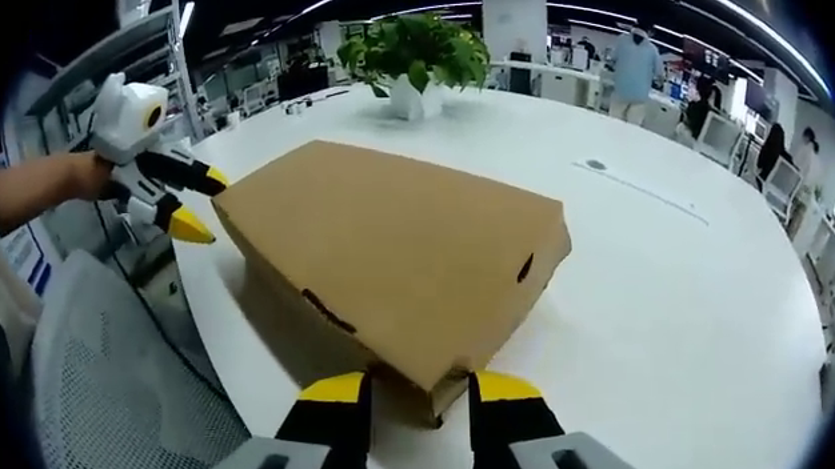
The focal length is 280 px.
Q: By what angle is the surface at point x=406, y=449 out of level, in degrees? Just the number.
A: 0
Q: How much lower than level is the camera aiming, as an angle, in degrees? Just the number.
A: 38
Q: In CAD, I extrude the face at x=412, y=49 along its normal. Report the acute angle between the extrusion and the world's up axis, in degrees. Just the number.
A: 86
